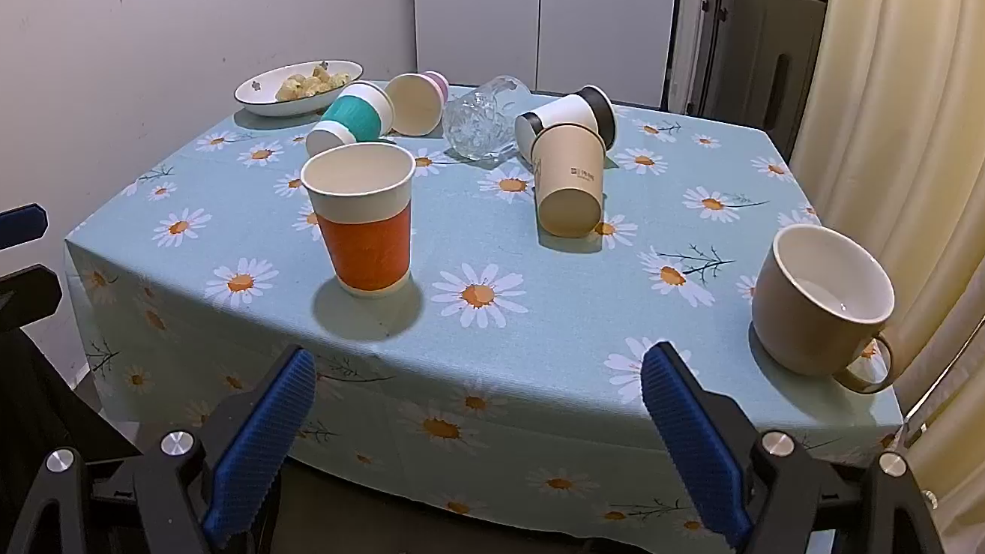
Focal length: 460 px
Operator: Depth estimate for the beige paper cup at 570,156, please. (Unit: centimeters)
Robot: 37.3 cm
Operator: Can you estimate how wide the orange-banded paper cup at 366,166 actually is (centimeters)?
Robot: 5.9 cm
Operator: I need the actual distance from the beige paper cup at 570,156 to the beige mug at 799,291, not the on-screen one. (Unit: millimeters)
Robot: 214 mm
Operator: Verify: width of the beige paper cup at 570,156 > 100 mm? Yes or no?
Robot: no
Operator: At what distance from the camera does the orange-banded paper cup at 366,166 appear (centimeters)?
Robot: 31.2 cm
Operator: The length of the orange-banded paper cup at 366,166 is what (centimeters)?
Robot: 10.4 cm
